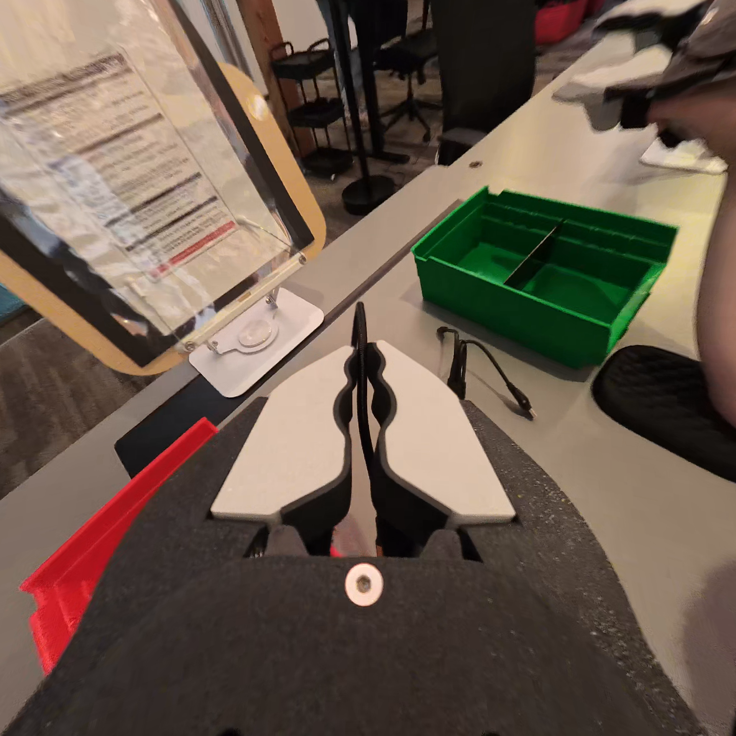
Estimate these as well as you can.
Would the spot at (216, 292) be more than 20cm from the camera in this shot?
Yep
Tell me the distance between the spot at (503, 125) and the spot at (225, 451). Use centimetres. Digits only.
124.7
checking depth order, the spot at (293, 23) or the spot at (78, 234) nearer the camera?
spot at (78, 234)
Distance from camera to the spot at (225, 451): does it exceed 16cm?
Nope
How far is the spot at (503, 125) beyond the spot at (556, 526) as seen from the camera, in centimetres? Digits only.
88.8
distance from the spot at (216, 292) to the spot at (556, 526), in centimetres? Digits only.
42.5
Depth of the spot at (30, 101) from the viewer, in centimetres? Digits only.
26.6
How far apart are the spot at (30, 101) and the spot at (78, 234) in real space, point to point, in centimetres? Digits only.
10.6
